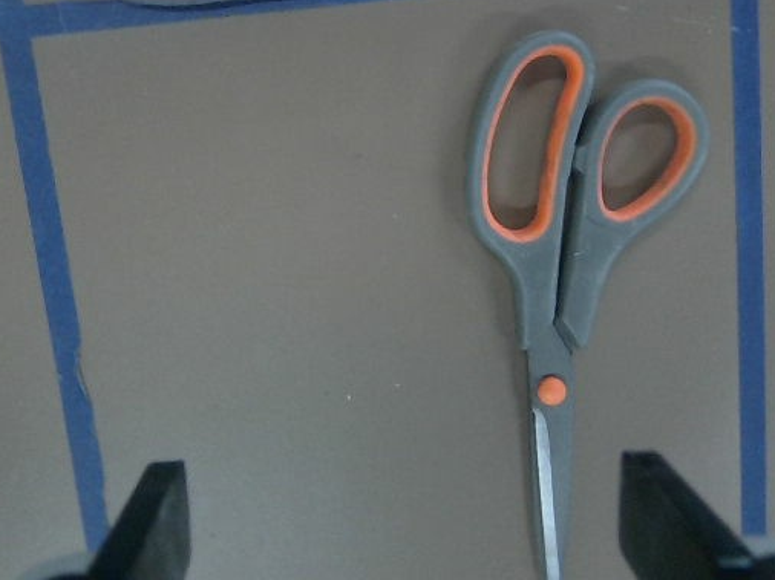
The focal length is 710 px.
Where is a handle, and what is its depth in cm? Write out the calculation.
Position in the image: (529, 250)
Edge pixels: (467, 177), (563, 193)
Apparent span = sqrt((563 - 467)^2 + (193 - 177)^2) = 97 px
Physical span: about 3.2 cm
Depth = focal length * physical span / apparent span = 710 * 3.2 / 97 = 23.4 cm
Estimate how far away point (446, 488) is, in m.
0.255
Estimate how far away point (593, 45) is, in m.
0.236
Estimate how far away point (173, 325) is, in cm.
23.9
